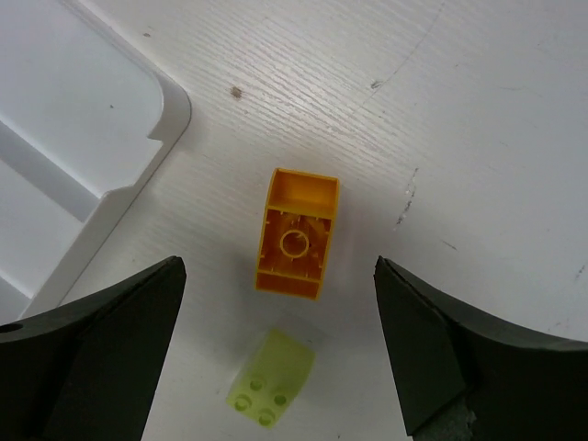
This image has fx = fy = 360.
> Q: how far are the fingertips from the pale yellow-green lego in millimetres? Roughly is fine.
87 mm
